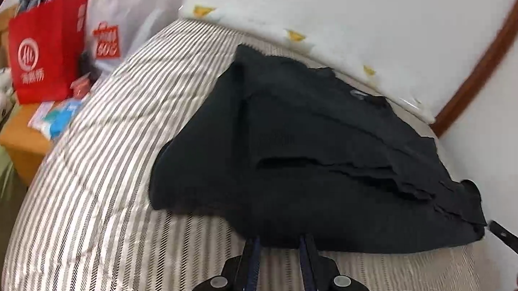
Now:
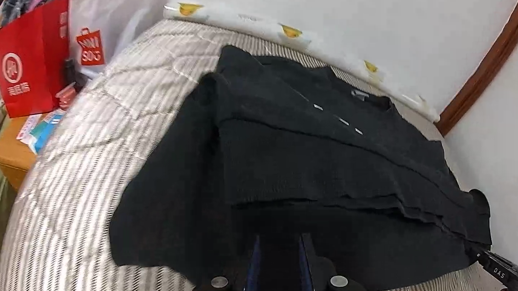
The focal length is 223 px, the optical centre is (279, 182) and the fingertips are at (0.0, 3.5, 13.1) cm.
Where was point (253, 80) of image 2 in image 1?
[270, 71]
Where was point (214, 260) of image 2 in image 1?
[239, 212]
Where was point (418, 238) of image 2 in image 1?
[412, 212]
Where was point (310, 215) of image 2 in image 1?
[319, 180]
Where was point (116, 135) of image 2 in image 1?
[145, 112]
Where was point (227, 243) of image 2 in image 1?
[248, 203]
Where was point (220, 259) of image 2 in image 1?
[244, 212]
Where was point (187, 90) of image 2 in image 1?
[208, 80]
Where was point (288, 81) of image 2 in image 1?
[295, 78]
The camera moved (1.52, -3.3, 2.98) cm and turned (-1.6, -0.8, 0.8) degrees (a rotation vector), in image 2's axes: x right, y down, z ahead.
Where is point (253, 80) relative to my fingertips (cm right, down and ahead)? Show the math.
Same point in image 1: (270, 71)
Lens distortion: too large to triangulate
Estimated depth ≈ 24.6 cm
Right of the camera ≈ -3.2 cm
Down from the camera ≈ -12.2 cm
Offset = (right, down, depth) - fingertips = (-3.2, -12.2, 24.6) - (0.0, 3.5, 13.1) = (-3.2, -15.7, 11.5) cm
Between the fingers? no
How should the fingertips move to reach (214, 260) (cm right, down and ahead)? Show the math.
Same point in image 1: (239, 212)
Lens distortion: too large to triangulate
Estimated depth ≈ 13.6 cm
Right of the camera ≈ -4.3 cm
Down from the camera ≈ 5.1 cm
Offset = (right, down, depth) - fingertips = (-4.3, 5.1, 13.6) - (0.0, 3.5, 13.1) = (-4.3, 1.6, 0.5) cm
Between the fingers? maybe
